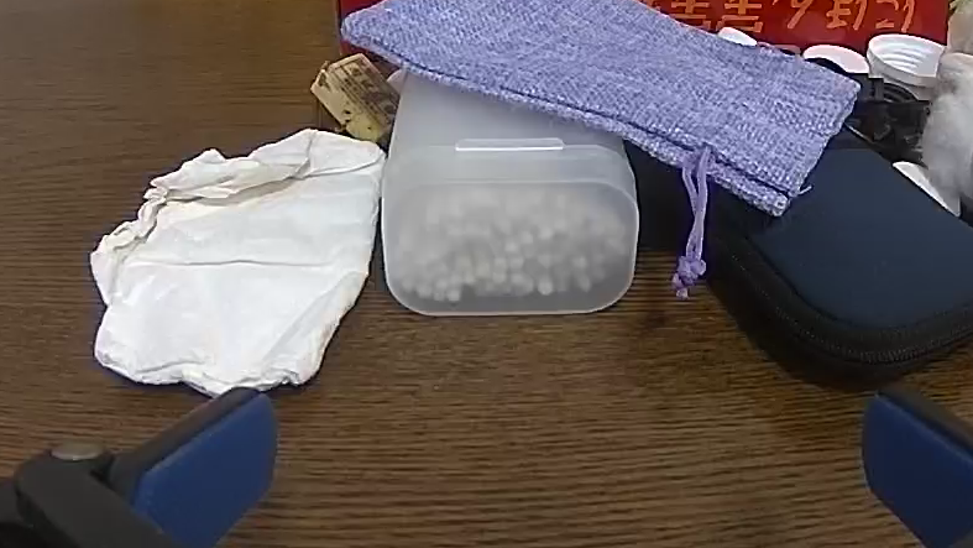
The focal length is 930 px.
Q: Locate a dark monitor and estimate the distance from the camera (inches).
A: dark monitor not found
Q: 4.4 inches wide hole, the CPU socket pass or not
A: no CPU socket in view
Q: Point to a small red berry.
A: not in frame
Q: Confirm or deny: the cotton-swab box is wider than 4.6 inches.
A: no
